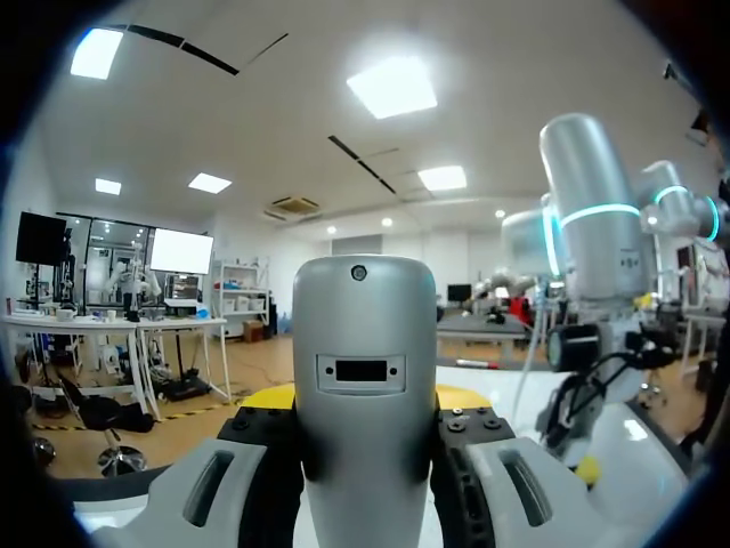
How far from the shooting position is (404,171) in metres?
3.059

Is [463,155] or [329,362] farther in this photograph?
[463,155]

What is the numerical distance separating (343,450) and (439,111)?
8.211 ft

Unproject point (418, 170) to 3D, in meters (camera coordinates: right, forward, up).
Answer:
(0.647, 3.014, 1.531)

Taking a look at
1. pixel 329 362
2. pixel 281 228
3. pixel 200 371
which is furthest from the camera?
pixel 281 228

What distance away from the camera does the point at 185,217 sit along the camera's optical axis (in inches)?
158.45

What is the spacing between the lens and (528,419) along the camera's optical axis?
31.3 centimetres

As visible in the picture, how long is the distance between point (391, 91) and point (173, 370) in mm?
3664

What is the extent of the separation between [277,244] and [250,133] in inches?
135.16

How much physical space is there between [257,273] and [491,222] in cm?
512.5

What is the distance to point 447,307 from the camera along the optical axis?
183.00 inches

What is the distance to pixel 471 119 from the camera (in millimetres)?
1839

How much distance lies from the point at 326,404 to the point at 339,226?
5.384 metres

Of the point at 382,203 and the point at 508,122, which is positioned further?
the point at 382,203

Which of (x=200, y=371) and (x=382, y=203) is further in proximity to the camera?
(x=382, y=203)

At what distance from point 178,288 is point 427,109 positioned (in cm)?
277.8

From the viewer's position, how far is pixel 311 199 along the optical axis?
3.975 m

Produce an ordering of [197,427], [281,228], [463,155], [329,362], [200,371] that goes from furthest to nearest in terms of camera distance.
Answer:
[281,228]
[463,155]
[200,371]
[197,427]
[329,362]

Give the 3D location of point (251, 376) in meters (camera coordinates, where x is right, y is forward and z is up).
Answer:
(-1.376, 2.403, -1.080)

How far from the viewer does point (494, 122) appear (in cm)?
181.3

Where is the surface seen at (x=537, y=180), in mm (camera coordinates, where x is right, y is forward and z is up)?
(2489, 2734, 1515)

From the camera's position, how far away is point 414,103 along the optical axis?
5.397ft

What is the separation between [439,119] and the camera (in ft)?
6.293
